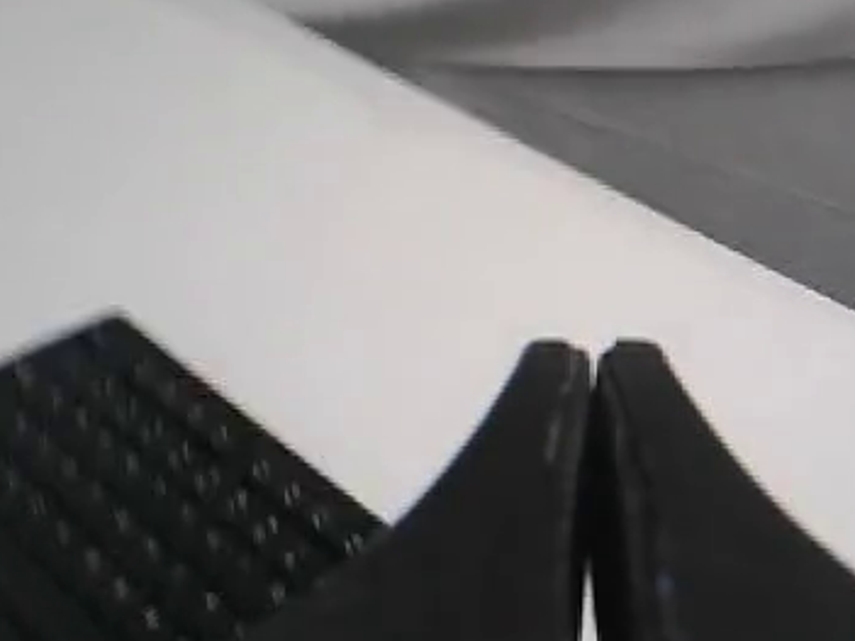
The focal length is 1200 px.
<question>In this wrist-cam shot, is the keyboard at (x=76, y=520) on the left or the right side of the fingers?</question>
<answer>left</answer>
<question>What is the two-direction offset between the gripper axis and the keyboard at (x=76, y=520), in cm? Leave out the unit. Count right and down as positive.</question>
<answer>[-19.6, 23.0]</answer>
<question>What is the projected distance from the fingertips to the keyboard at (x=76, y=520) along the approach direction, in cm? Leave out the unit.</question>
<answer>30.1</answer>
